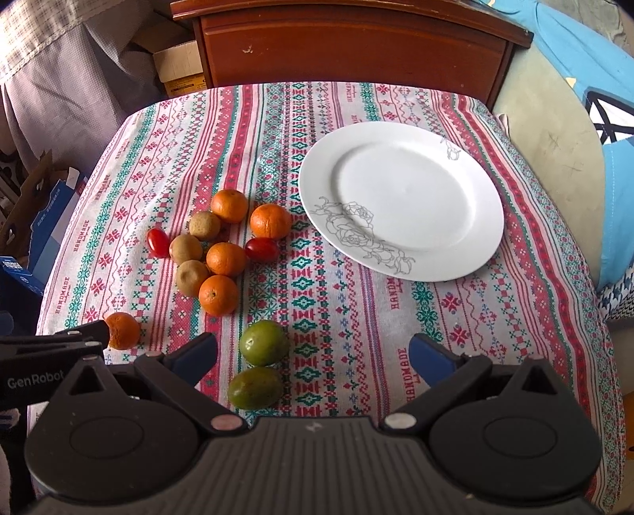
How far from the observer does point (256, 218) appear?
9.09 inches

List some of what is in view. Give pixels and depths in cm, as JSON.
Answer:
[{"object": "tablecloth", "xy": [317, 300], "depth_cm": 21.9}, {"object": "plate", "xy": [400, 197], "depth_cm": 26.8}, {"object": "tangerines", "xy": [218, 294], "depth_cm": 19.9}, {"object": "cherry tomatoes", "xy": [158, 243], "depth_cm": 23.3}]

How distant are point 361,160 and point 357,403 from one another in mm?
231

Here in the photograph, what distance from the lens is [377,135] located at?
30.4cm

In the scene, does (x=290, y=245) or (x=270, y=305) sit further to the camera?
(x=290, y=245)

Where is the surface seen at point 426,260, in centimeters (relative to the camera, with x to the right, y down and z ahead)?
(9.1, -0.5, 22.6)

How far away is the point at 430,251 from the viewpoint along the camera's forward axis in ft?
0.770

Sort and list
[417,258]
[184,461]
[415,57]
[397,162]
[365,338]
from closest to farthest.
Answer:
[184,461] → [365,338] → [417,258] → [397,162] → [415,57]

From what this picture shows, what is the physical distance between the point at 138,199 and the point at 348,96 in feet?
0.974

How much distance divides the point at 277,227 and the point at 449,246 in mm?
147

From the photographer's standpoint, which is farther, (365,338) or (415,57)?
(415,57)

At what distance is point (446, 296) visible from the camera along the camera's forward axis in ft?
0.729

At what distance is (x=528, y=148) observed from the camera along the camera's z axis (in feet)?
1.021

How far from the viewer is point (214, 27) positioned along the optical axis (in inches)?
10.97

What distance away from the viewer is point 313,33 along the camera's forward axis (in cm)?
29.6

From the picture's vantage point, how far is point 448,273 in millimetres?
217

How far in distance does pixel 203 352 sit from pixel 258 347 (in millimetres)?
66

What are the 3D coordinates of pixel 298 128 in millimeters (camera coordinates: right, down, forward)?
(-18, -160, 316)
